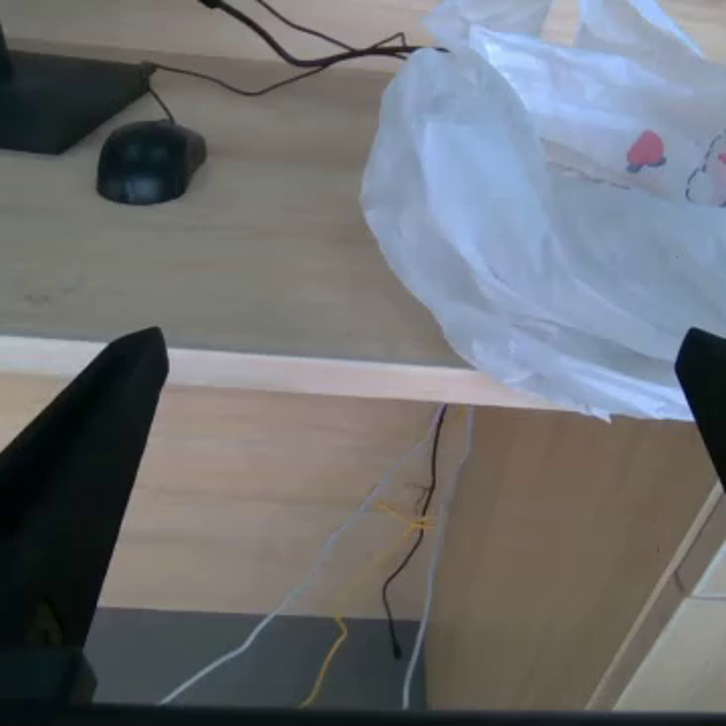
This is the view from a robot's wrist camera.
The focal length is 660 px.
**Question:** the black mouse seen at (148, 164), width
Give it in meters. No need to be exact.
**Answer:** 0.06 m

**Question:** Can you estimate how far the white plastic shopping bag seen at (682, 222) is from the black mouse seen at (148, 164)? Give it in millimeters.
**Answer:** My estimate is 285 mm.

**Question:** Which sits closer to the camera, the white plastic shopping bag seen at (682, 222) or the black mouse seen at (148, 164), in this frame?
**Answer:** The white plastic shopping bag is the nearer one.

